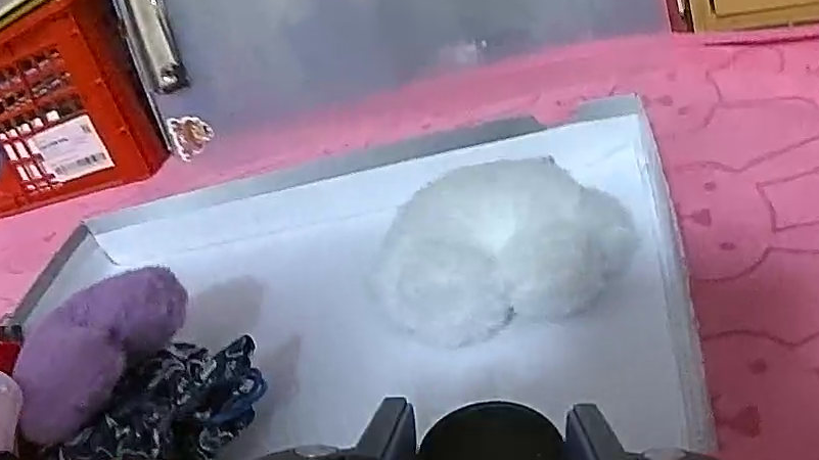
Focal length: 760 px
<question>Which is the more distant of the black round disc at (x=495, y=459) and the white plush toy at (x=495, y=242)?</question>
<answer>The white plush toy</answer>
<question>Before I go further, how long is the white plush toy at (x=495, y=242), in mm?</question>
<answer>94 mm</answer>
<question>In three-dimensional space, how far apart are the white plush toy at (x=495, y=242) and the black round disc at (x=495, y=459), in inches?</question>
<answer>4.8 in</answer>
